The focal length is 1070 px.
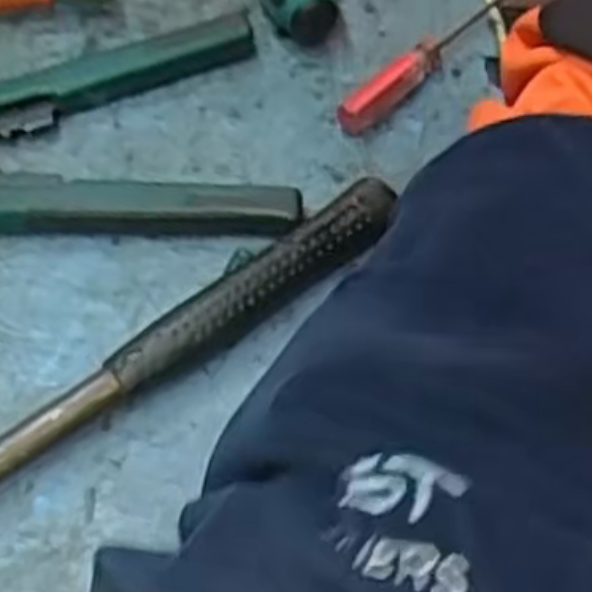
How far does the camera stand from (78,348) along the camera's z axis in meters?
0.391

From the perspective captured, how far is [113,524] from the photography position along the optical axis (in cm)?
35.6

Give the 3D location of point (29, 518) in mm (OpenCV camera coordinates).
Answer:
(-87, 73, 356)

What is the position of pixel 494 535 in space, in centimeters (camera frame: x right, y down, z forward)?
(4.1, 4.9, 21.7)

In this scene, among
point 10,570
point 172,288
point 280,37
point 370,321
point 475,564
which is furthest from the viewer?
point 280,37

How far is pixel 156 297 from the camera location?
0.404 metres

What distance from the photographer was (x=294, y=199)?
410mm

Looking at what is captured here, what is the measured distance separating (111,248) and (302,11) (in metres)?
0.132

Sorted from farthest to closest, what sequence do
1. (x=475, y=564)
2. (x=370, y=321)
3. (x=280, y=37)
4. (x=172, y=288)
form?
1. (x=280, y=37)
2. (x=172, y=288)
3. (x=370, y=321)
4. (x=475, y=564)

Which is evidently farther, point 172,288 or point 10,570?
point 172,288

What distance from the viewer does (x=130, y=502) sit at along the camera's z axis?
361 millimetres

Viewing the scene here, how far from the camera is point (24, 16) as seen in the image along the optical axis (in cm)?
48.1

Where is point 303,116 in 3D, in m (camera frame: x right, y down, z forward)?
(0.004, -0.075, 0.453)

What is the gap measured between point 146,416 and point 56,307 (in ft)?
0.188

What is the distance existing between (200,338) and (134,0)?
195 mm

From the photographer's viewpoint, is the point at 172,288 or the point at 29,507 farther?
the point at 172,288

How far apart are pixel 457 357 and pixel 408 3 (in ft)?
0.945

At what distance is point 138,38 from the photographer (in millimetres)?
476

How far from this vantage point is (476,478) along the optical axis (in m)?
0.225

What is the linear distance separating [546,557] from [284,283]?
0.613ft

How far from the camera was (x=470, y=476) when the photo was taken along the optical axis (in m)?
0.225

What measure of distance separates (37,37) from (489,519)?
13.48 inches

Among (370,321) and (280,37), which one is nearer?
(370,321)
